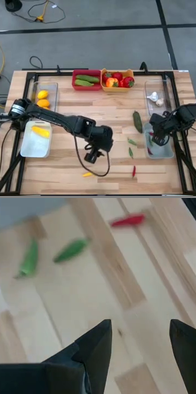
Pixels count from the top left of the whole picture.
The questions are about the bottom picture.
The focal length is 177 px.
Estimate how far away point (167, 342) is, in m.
0.244
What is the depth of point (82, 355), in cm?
6.4
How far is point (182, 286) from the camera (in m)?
0.264
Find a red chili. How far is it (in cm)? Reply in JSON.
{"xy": [128, 221], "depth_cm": 27.3}
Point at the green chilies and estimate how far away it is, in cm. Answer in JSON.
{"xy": [29, 258], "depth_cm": 24.3}
